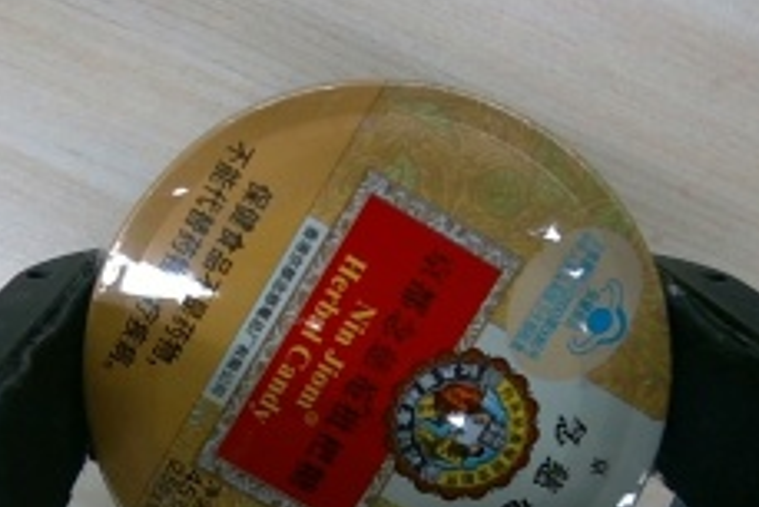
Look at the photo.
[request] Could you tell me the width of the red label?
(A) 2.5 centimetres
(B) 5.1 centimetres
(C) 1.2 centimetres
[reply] (C)
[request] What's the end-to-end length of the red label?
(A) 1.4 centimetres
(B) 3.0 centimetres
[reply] (B)
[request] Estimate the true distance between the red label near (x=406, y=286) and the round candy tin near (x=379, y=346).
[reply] 0.7 centimetres.
